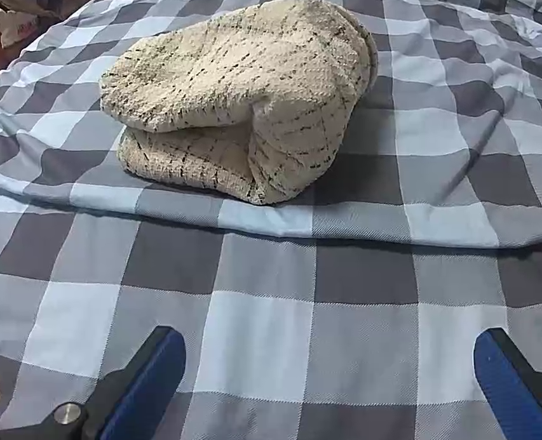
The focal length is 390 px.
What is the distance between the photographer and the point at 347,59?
1.013 ft

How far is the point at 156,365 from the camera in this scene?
0.095 meters

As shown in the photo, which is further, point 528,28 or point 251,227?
point 528,28

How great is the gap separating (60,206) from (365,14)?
549 millimetres

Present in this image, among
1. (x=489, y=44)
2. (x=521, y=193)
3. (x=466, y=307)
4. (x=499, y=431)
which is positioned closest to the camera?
(x=499, y=431)

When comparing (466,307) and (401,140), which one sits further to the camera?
(401,140)

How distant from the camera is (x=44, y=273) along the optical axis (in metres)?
0.302

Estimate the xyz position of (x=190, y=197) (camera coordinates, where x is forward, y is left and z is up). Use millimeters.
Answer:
(331, 69, 19)

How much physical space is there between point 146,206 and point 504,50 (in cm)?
58.2

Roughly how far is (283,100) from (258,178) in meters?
0.082

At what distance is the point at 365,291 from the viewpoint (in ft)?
0.906

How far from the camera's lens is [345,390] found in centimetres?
23.3

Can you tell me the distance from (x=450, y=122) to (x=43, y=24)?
100.42 inches

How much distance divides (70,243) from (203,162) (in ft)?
0.467

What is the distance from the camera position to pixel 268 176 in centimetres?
32.1

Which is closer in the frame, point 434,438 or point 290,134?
point 434,438

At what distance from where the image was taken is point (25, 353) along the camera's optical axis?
0.843 feet

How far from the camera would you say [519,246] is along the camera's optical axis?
0.276 meters

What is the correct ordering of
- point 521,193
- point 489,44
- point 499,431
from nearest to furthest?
point 499,431 → point 521,193 → point 489,44

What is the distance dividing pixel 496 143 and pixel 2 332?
0.519 metres

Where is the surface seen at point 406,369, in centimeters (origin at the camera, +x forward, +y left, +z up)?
(23.7, -8.8, -10.1)

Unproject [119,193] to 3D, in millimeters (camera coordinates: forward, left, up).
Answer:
(339, 139, 24)

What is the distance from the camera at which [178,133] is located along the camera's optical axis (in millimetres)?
350
